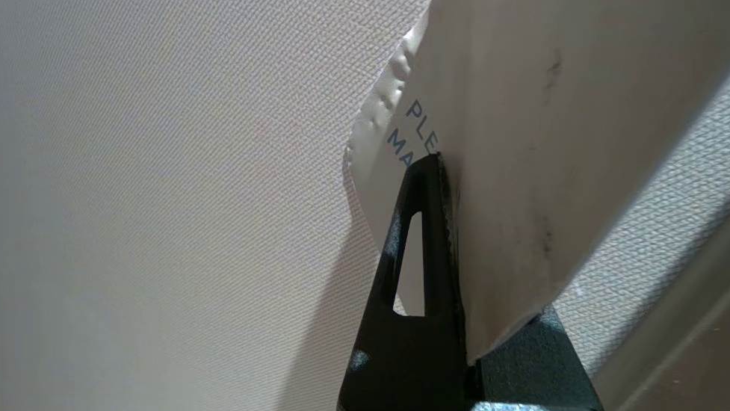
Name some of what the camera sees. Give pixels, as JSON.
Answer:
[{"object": "sign", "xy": [533, 99]}]

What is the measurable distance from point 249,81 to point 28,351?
358 mm

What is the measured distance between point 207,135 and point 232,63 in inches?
1.21

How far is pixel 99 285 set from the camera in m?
0.268

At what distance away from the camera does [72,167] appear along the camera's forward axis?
9.15 inches

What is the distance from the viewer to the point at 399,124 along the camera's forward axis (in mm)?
131

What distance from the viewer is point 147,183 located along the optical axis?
202 mm

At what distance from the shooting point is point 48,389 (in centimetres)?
39.8

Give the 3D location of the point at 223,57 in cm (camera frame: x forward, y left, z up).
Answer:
(15.1, 4.3, 4.6)

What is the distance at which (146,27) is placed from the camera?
16.5 centimetres

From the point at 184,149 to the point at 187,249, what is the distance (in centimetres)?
4.7

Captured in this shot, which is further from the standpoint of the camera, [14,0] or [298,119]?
[14,0]

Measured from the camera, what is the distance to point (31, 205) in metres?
0.275

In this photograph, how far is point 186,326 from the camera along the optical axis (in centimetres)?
23.2

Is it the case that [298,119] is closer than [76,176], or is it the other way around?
[298,119]

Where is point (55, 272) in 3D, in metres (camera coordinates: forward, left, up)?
(0.295, 0.180, -0.039)

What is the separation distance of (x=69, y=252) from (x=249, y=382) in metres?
0.131
